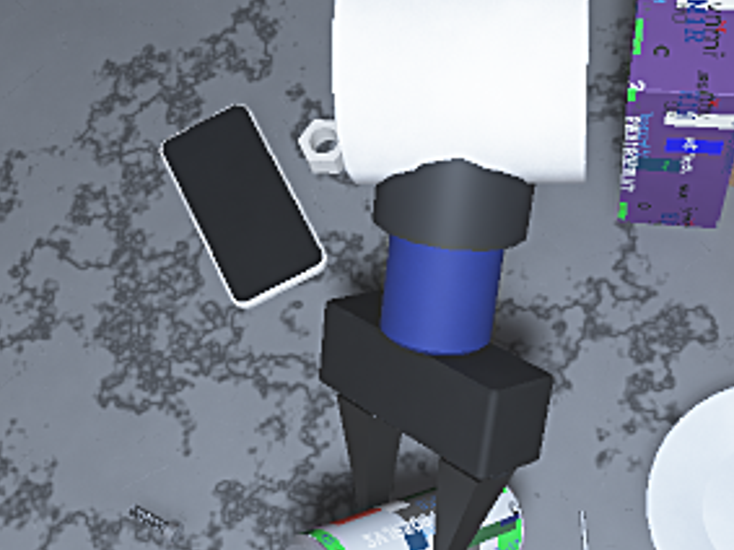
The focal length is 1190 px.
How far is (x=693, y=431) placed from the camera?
0.72m

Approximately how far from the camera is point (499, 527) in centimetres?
62.8

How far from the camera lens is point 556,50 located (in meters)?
0.48

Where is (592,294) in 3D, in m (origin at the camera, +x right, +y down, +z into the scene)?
(0.148, 0.013, 0.780)

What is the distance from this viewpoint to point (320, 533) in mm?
581

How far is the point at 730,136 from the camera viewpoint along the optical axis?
680mm

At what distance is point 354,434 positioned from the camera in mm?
623

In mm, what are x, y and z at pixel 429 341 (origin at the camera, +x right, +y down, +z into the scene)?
(29, 31, 552)

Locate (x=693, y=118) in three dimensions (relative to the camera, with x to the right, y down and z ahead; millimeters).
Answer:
(182, -87, 669)

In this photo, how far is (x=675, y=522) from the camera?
697 mm

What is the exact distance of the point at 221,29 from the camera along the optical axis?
91.4 centimetres

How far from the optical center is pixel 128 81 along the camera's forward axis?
909 mm
